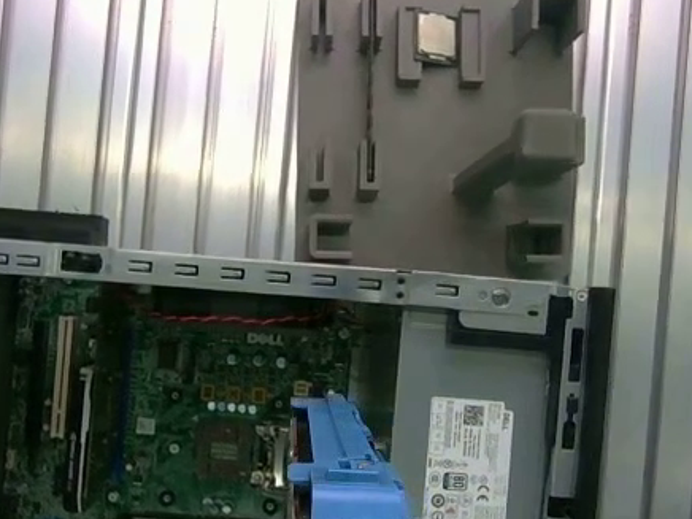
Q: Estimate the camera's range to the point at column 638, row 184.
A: 50.8 centimetres
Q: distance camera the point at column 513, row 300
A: 31.4 centimetres
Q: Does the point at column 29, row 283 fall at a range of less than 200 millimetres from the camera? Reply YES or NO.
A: NO
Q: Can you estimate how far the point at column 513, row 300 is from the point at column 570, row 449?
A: 8.0 centimetres
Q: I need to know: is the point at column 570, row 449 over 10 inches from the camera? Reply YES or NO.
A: YES
